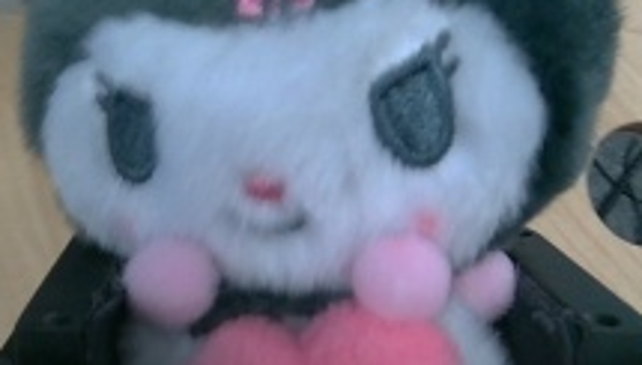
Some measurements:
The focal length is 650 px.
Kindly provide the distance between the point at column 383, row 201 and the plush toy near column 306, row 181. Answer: 0.9cm.
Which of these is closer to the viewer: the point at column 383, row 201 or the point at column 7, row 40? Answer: The point at column 383, row 201.
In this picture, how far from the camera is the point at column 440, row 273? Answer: 7.2cm.
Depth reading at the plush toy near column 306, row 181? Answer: 7.1cm.
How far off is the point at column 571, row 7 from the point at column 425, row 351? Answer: 3.9cm.
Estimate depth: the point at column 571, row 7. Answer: 7.3cm.
